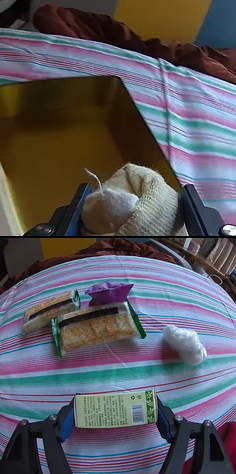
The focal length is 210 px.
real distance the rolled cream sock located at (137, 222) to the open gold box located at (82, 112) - 21 centimeters.
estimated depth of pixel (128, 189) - 10 centimeters.
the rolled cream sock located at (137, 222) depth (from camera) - 8 centimeters.
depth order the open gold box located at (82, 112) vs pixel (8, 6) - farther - Pixel (8, 6).
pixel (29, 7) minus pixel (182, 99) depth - 45 centimeters.
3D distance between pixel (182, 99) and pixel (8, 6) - 64 centimeters.
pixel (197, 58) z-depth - 44 centimeters.
